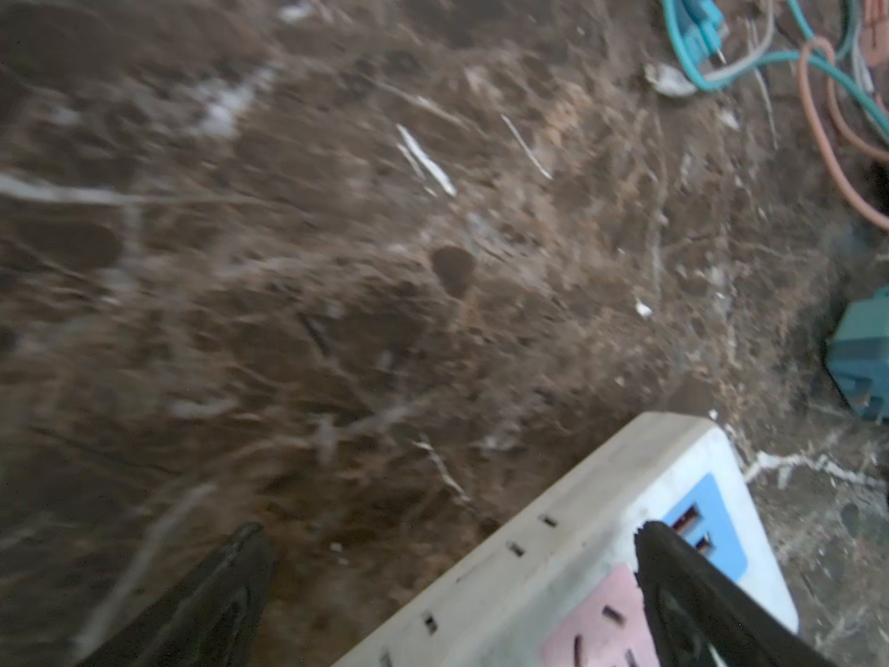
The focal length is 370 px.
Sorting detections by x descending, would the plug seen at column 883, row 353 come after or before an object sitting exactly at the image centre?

before

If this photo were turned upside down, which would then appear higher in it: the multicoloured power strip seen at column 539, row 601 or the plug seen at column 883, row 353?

the multicoloured power strip

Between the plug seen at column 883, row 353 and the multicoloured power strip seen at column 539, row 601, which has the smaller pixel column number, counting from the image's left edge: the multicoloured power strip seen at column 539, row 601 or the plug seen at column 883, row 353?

the multicoloured power strip

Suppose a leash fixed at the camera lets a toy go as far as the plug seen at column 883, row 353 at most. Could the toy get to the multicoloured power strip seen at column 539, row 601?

yes

